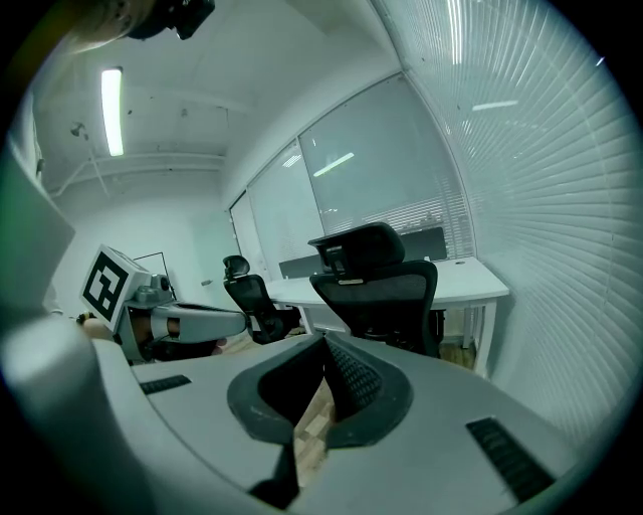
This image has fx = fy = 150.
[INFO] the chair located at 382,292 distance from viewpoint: 0.52 m.
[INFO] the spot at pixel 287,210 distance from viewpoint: 1.84 m.
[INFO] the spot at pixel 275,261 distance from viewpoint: 2.22 m.
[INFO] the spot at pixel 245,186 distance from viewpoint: 2.26 m.
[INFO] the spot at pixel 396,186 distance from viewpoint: 1.08 m.
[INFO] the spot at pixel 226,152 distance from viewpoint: 2.50 m.
